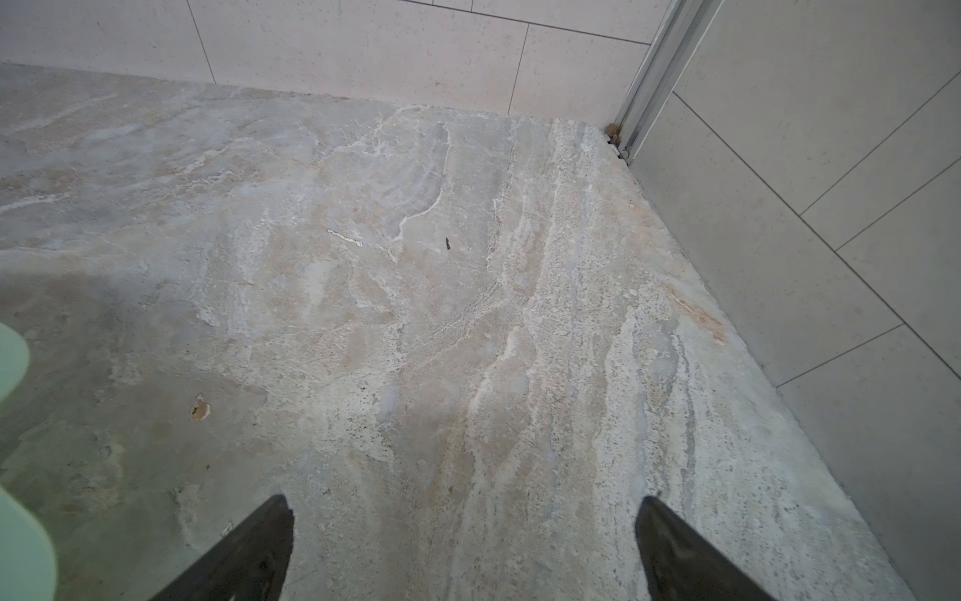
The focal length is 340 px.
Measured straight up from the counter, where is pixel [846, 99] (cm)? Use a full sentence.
Relative to the counter, the height of pixel [846, 99] is 10.9 centimetres.
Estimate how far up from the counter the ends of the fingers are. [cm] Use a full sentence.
The fingertips are 6.6 centimetres off the counter.
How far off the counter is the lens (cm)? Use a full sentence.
The camera is 17.1 centimetres above the counter.
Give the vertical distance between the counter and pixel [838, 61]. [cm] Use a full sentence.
Relative to the counter, the height of pixel [838, 61] is 12.1 centimetres.
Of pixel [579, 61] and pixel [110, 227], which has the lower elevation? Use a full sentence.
Of pixel [579, 61] and pixel [110, 227], pixel [110, 227] is lower.
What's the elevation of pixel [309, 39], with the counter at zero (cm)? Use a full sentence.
Pixel [309, 39] is 3.2 centimetres above the counter.
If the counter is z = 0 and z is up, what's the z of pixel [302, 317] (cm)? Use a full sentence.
Measured up from the counter, pixel [302, 317] is at 0.0 centimetres.
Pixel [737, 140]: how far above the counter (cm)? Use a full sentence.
Relative to the counter, the height of pixel [737, 140] is 5.4 centimetres.
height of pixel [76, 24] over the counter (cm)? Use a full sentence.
Relative to the counter, the height of pixel [76, 24] is 2.1 centimetres.
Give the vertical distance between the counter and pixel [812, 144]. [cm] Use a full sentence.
Measured up from the counter, pixel [812, 144] is at 8.1 centimetres.
